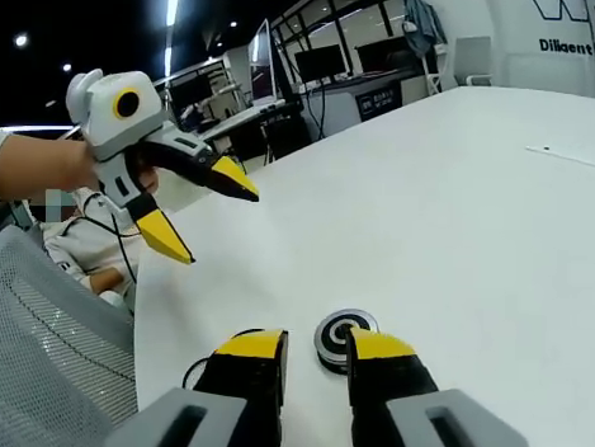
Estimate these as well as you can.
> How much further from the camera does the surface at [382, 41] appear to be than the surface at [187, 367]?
About 237.2 centimeters.
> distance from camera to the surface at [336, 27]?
That's 336.6 centimeters.
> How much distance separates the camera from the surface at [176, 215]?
Close to 51.4 centimeters.
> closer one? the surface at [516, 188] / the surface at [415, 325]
Going with the surface at [415, 325].
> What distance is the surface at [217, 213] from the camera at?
44.4 centimeters, roughly.
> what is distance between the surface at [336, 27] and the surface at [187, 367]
My estimate is 454.6 centimeters.
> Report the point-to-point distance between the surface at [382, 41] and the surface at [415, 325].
About 340.6 centimeters, straight-line.
